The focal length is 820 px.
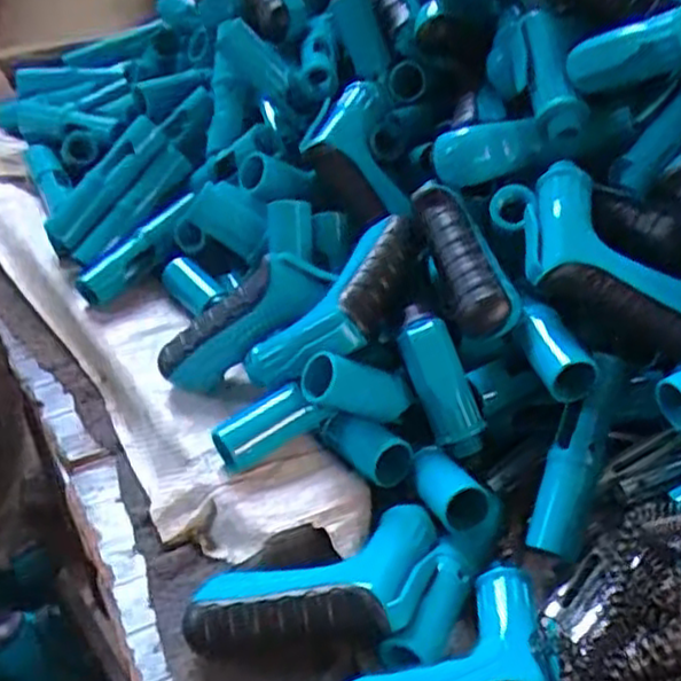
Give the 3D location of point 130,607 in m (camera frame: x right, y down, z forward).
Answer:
(-0.118, 0.149, 0.462)

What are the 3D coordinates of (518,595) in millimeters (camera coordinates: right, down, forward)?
(94, 135, 426)

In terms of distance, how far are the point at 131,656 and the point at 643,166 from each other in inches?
15.73

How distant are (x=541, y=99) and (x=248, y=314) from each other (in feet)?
0.74

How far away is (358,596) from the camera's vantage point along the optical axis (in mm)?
411

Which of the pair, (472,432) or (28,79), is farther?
(28,79)

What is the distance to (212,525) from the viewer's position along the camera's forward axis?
0.48 metres

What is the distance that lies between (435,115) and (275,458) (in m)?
0.29

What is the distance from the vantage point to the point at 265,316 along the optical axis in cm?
53.7

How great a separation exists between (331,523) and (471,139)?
0.25 metres

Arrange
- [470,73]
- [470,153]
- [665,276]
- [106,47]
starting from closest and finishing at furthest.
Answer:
1. [665,276]
2. [470,153]
3. [470,73]
4. [106,47]

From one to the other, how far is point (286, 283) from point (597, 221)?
199mm

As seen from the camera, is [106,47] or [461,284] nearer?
[461,284]

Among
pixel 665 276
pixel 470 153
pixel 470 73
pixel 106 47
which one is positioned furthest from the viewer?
pixel 106 47

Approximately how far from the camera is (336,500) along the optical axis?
47.1 centimetres

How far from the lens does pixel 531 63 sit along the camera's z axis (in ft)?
1.70

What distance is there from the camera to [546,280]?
46.6cm

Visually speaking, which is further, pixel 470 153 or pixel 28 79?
pixel 28 79

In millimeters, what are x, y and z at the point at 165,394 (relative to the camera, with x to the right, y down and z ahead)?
(-117, 37, 556)

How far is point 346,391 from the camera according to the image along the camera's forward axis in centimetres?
48.3

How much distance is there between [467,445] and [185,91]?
0.42 meters

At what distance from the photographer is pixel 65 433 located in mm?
582

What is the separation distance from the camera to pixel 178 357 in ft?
1.76
